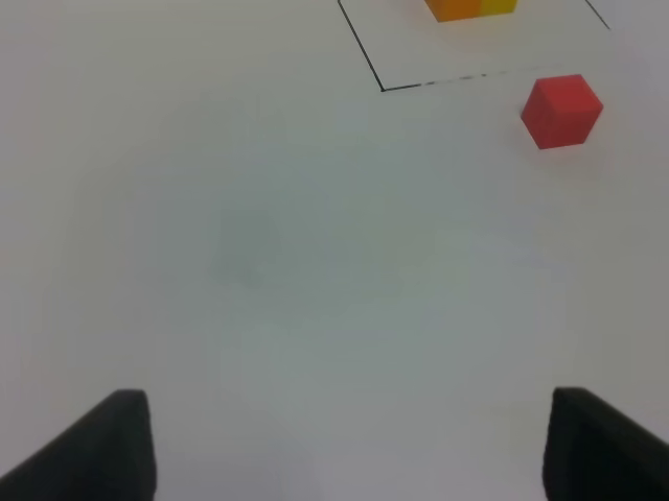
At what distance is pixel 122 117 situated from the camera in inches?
19.87

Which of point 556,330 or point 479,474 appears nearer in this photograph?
point 479,474

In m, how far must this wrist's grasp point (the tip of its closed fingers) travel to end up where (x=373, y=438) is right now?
0.252

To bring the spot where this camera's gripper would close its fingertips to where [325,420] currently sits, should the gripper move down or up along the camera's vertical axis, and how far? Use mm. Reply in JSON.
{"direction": "down", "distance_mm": 66}

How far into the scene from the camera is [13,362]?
0.378 metres

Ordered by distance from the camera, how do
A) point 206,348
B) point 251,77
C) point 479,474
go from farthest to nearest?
point 251,77 > point 206,348 > point 479,474

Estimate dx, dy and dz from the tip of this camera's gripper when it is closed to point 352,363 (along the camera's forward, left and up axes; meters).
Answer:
(0.266, -0.004, -0.037)

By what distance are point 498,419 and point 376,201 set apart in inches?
6.97

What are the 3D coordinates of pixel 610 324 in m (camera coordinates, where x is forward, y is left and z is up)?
(0.416, -0.176, -0.045)

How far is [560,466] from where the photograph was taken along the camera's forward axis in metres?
0.116

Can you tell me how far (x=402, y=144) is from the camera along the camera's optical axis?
50.4 centimetres

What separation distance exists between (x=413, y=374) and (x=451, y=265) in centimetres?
8.8

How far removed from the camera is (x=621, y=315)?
42.0 cm

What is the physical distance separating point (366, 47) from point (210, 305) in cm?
29.3

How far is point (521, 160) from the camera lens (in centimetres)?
50.0

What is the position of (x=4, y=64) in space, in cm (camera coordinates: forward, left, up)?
(53.4, 28.0, 15.9)

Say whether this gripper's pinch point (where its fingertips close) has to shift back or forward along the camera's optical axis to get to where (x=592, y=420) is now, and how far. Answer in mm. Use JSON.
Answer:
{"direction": "back", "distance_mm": 19}

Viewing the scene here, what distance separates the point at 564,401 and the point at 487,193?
0.377 m

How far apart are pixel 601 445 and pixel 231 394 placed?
0.979 ft

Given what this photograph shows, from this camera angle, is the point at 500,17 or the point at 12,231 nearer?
the point at 12,231

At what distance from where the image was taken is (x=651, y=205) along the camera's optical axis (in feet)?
1.566

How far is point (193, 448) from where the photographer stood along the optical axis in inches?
13.96

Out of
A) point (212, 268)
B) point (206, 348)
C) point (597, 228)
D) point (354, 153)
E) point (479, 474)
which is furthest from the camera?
point (354, 153)

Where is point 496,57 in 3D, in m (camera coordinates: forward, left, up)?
(0.572, -0.139, 0.176)

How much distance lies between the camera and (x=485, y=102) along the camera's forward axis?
53.6 cm

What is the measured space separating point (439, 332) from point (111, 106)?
316 millimetres
